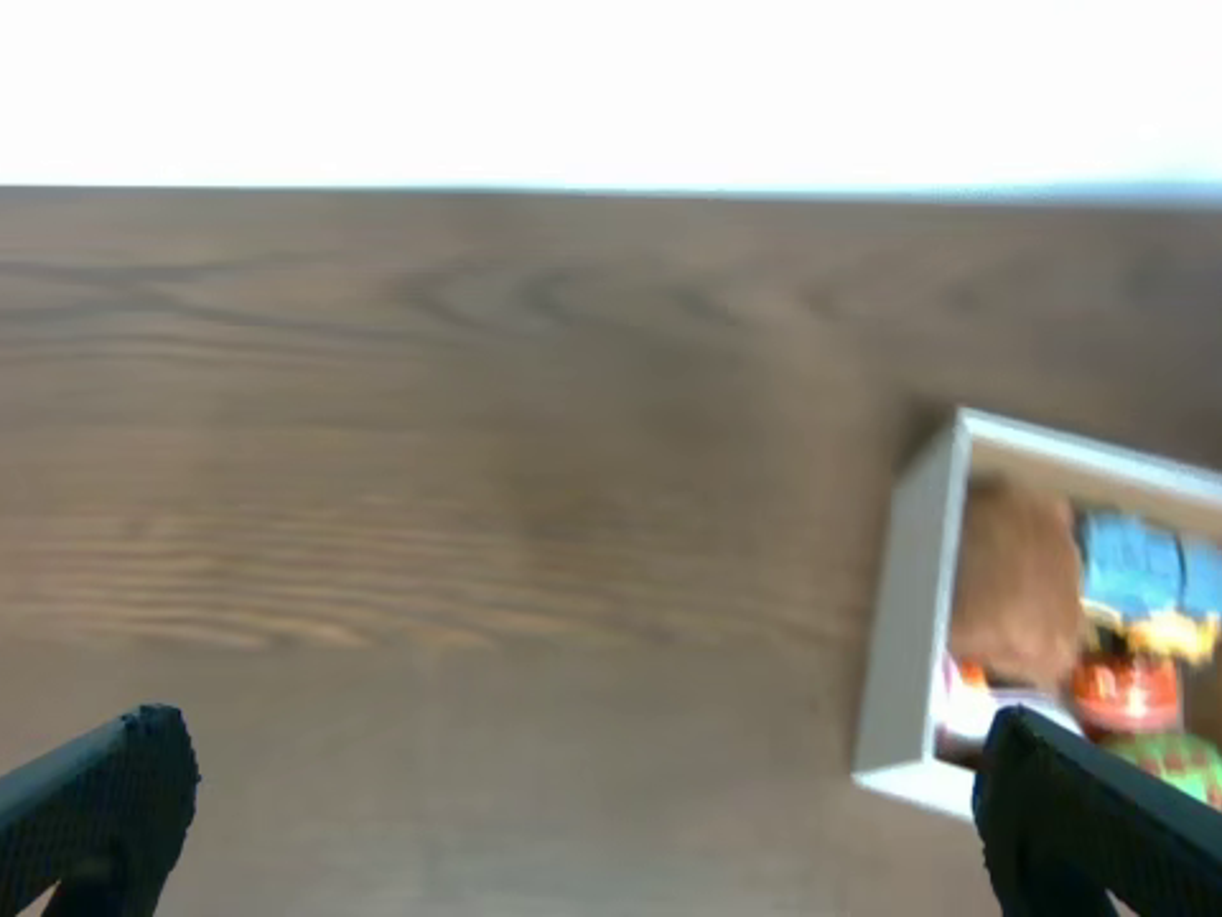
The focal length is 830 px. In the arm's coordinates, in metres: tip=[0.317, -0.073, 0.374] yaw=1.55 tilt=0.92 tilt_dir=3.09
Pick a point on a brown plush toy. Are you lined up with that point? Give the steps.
Brown plush toy: at (1019, 615)
Going straight down, the gripper lands at: (536, 844)
Error right in the picture ~ 0.244 m
Error up in the picture ~ 0.106 m
Picture right, in the arm's axes = (cos(yaw), sin(yaw)) = (cos(1.55), sin(1.55)) = (0.021, 1.000)
Picture up, in the arm's axes = (-sin(yaw), cos(yaw)) = (-1.000, 0.021)
Move = error right * picture right + error up * picture up = 0.244 * (0.021, 1.000) + 0.106 * (-1.000, 0.021) = (-0.101, 0.246) m
Target = tip + move = (0.317, -0.073) + (-0.101, 0.246) = (0.216, 0.173) m
Distance to move = sqrt((-0.101)**2 + 0.246**2) = 0.266 m
Lined up (within 0.02 m)? 0.266 >= 0.02, so no
